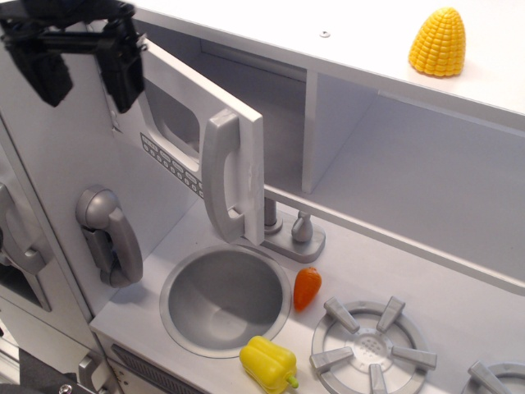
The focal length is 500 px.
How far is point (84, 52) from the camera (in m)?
0.31
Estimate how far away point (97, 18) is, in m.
0.28
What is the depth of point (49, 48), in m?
0.31
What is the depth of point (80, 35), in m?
0.30
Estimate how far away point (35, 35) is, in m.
0.31
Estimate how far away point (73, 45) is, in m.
0.31
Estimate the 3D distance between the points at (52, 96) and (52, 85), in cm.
0.7
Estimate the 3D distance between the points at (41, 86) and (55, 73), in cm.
1.5
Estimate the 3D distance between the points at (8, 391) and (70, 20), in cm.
20.4
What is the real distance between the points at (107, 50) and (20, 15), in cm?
5.8
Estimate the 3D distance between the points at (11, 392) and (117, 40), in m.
0.20
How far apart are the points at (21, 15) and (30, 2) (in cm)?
1.6
